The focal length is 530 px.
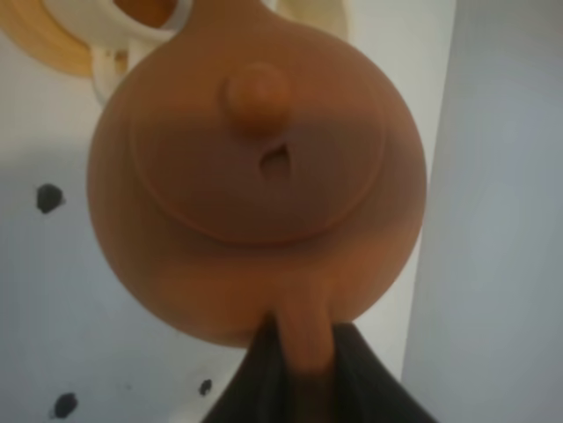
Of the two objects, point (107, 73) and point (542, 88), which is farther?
point (542, 88)

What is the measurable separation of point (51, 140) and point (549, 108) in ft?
1.085

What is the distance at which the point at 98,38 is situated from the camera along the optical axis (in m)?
0.178

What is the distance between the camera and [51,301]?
201 millimetres

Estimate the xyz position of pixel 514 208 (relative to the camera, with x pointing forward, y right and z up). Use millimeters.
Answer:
(391, 167, 3)

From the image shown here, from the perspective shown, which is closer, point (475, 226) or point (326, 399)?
point (326, 399)

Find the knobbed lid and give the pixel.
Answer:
(255, 92)

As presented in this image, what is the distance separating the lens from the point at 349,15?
0.777 ft

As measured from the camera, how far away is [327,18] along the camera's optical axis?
0.786 ft

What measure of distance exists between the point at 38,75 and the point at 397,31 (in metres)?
0.237

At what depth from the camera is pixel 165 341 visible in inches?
9.51

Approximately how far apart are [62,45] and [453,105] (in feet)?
1.053

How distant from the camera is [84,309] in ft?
0.691

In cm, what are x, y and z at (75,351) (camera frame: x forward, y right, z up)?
(21.0, -8.1, -5.4)

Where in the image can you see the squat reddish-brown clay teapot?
(255, 185)

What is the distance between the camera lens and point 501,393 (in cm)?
39.3

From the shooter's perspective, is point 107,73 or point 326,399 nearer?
point 326,399

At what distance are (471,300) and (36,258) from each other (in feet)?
1.050

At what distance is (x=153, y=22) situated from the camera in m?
0.177
